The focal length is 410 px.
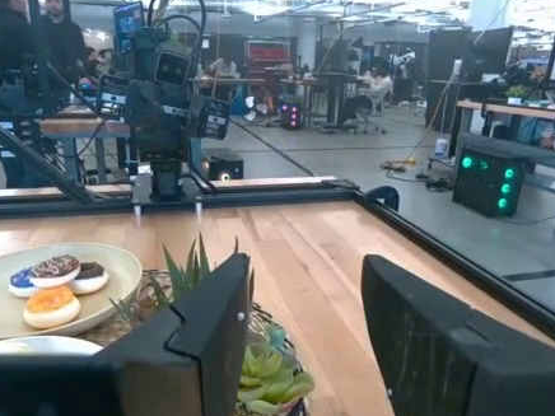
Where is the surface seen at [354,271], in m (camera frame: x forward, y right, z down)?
(0.550, 0.101, 0.084)

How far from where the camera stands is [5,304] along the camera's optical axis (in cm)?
41.8

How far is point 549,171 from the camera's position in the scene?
350.4cm

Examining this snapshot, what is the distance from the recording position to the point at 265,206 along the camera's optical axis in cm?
78.8

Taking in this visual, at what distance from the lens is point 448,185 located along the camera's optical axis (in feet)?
12.956

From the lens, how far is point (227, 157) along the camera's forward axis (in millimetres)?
2989

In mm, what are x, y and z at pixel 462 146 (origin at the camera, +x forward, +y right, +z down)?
(3590, 1576, -521)

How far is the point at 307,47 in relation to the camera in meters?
5.030

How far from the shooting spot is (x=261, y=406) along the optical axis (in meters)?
0.215

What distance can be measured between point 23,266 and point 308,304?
1.136 feet

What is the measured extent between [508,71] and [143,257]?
3911mm

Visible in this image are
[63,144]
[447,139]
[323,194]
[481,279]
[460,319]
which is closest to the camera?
[460,319]

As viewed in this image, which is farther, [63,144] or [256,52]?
[256,52]

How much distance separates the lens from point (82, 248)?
51.4cm

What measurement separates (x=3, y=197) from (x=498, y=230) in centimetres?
315.0

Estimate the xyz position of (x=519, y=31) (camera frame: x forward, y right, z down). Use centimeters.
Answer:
(391.5, 224.3, -164.0)

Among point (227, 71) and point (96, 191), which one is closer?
point (96, 191)

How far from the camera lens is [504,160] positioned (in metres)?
3.236

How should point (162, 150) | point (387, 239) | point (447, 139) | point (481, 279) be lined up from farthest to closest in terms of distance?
point (447, 139), point (162, 150), point (387, 239), point (481, 279)

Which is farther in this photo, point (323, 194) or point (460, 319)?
point (323, 194)

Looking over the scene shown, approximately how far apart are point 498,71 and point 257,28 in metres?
2.691

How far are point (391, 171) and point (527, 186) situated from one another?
1223 mm

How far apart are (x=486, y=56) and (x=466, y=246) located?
2.134 m
